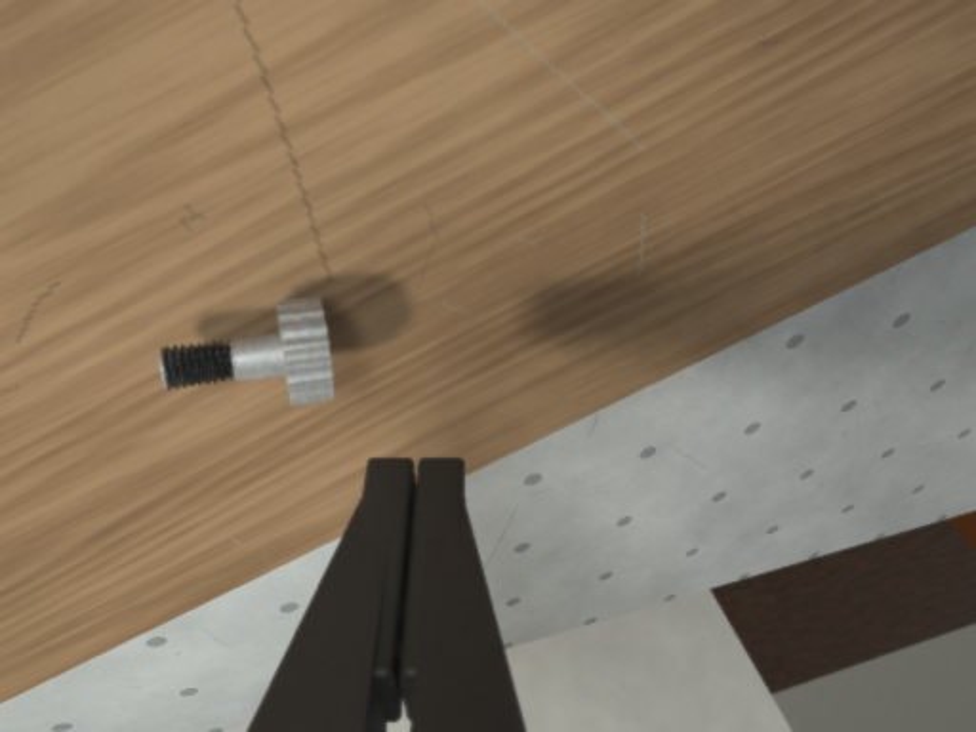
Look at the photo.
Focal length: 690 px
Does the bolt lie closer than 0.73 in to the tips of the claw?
No.

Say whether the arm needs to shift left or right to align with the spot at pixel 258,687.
Left.

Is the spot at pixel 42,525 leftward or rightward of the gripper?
Left.

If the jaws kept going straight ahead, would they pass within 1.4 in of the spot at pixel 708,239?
No.

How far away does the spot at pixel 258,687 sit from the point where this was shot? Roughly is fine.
Approximately 9 in.

